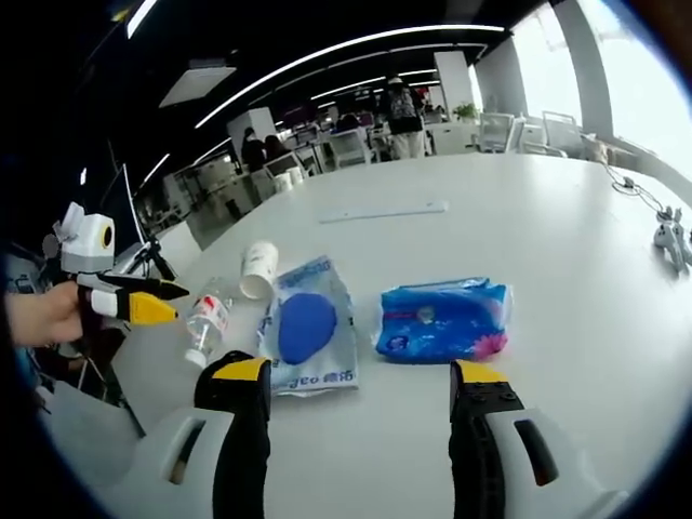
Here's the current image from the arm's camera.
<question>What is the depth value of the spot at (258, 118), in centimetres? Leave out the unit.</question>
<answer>445.6</answer>
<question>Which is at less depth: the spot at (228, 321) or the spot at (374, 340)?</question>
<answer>spot at (374, 340)</answer>
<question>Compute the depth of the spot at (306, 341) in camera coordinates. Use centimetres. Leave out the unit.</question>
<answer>24.4</answer>
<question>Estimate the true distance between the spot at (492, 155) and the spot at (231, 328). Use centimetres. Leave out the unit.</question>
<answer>106.1</answer>
